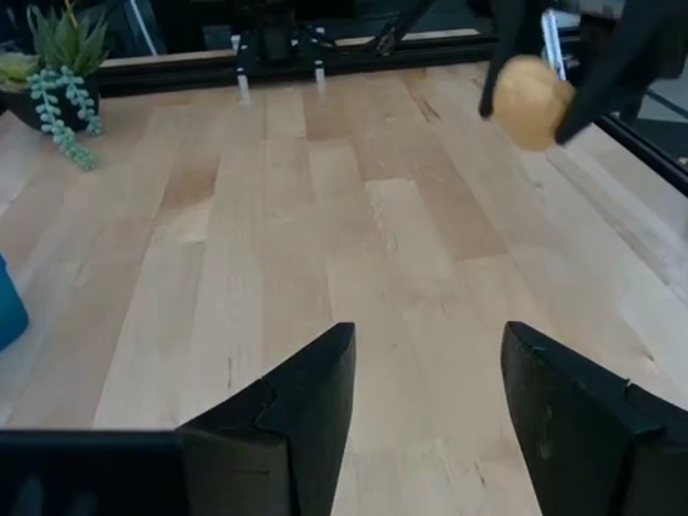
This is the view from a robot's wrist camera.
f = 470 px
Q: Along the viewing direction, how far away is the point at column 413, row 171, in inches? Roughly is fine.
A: 18 inches
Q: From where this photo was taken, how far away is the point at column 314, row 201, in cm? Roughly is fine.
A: 42 centimeters
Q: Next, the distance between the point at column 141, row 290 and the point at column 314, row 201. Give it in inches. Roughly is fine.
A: 6 inches
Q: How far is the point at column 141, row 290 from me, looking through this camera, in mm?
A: 351 millimeters
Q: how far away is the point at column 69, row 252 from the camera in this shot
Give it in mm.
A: 394 millimeters
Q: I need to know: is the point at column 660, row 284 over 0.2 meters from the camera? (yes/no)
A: yes
